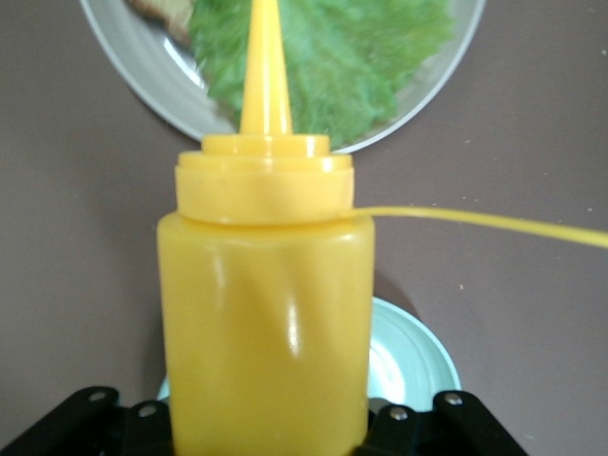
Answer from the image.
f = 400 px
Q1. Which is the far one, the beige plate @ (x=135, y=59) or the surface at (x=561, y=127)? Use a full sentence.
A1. Comparing the surface at (x=561, y=127) and the beige plate @ (x=135, y=59), the more distant object is the surface at (x=561, y=127).

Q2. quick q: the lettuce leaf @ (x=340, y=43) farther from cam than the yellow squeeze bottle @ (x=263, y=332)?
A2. Yes.

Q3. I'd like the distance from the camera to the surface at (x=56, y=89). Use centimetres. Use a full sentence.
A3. The camera sees the surface at (x=56, y=89) at a depth of 21.6 centimetres.

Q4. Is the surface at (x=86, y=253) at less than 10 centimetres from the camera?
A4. No.

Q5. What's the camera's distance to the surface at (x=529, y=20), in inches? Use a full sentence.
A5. In camera coordinates, the surface at (x=529, y=20) has a depth of 9.1 inches.

